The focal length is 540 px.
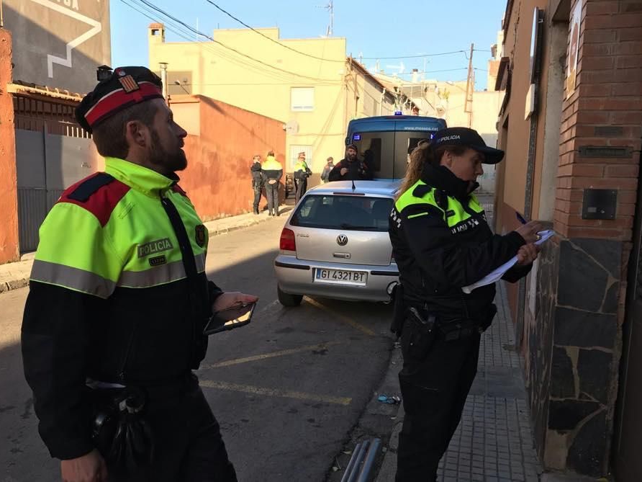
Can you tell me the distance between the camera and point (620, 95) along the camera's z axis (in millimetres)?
2724

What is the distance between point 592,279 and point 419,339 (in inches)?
43.1

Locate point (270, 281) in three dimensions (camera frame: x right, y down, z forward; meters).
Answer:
(-0.77, 0.62, 8.40)

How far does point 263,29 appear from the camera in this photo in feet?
102

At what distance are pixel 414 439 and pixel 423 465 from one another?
12 cm

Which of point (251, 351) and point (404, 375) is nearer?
point (404, 375)

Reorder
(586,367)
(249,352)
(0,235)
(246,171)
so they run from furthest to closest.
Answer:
(246,171) → (0,235) → (249,352) → (586,367)

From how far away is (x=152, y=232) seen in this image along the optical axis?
67.2 inches

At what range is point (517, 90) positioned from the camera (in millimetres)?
7838

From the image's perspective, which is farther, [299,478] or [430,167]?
[299,478]

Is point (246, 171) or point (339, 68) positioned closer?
point (246, 171)

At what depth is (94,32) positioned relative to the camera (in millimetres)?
18065

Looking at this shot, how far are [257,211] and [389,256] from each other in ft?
42.3

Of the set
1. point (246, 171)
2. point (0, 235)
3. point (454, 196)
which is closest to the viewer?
point (454, 196)

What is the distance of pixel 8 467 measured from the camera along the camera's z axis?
3.25 metres

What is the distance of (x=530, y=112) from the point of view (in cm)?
489

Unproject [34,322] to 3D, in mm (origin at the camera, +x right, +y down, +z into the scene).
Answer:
(-793, 226, 1518)

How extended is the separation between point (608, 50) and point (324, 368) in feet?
11.0

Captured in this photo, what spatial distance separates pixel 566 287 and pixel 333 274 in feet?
11.3

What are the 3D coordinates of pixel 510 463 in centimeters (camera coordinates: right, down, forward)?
(111, 130, 316)

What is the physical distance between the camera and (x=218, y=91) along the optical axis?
3203 cm

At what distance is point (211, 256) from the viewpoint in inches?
419

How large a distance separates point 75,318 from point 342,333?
4.56 m
